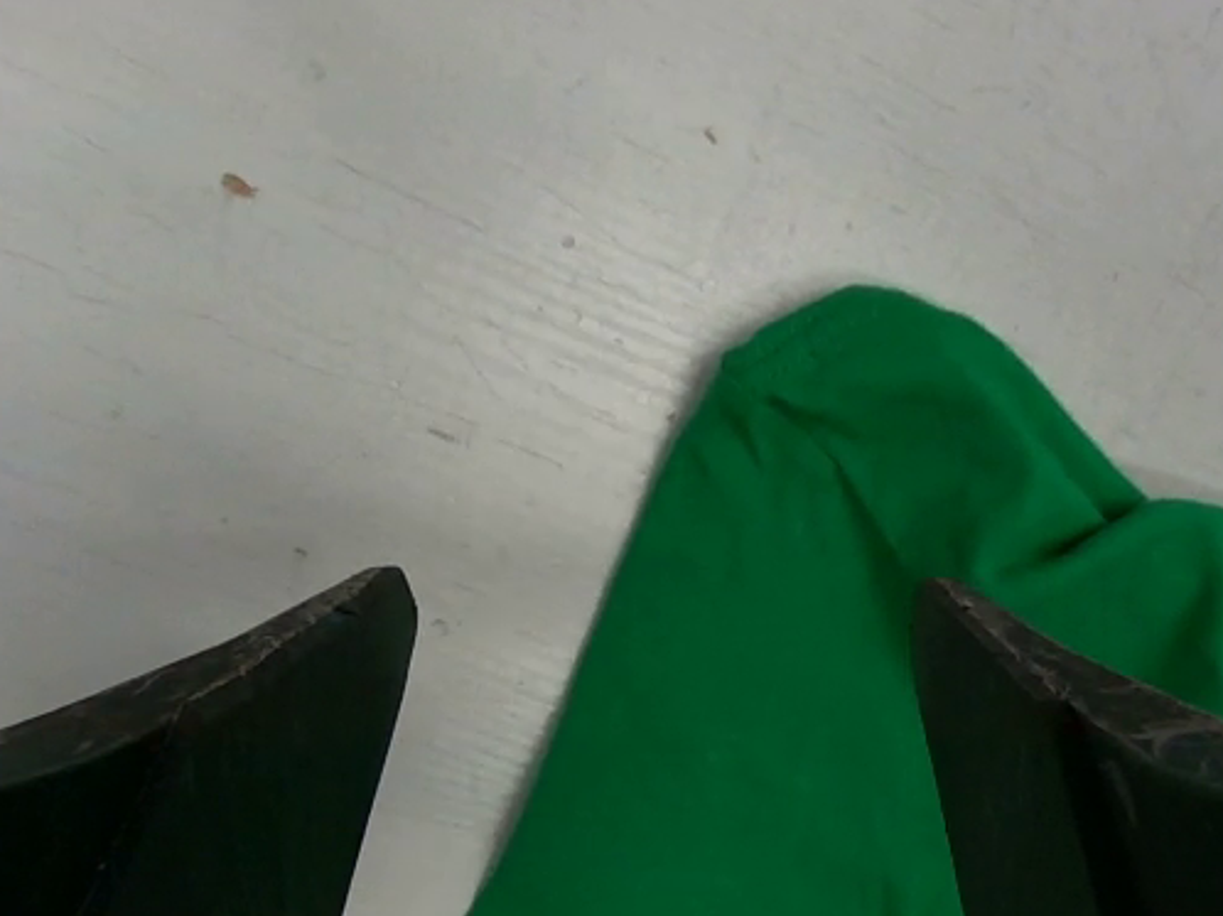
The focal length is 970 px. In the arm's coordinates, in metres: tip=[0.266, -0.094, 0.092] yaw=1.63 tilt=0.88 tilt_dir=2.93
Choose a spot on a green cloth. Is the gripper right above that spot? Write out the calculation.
Green cloth: at (718, 890)
Where the gripper would land: (565, 543)
Offset right in the picture ≈ 0.039 m
Offset up in the picture ≈ -0.088 m
Picture right, in the arm's axes = (cos(yaw), sin(yaw)) = (cos(1.63), sin(1.63)) = (-0.059, 0.998)
Picture up, in the arm's axes = (-sin(yaw), cos(yaw)) = (-0.998, -0.059)
Move = offset right × picture right + offset up × picture up = 0.039 × (-0.059, 0.998) + (-0.088) × (-0.998, -0.059) = (0.086, 0.044) m
Target = tip + move = (0.266, -0.094) + (0.086, 0.044) = (0.352, -0.050) m
Length of the move = √(0.086² + 0.044²) = 0.097 m
Lined up (within 0.02 m)? 0.097 ≥ 0.02, so no
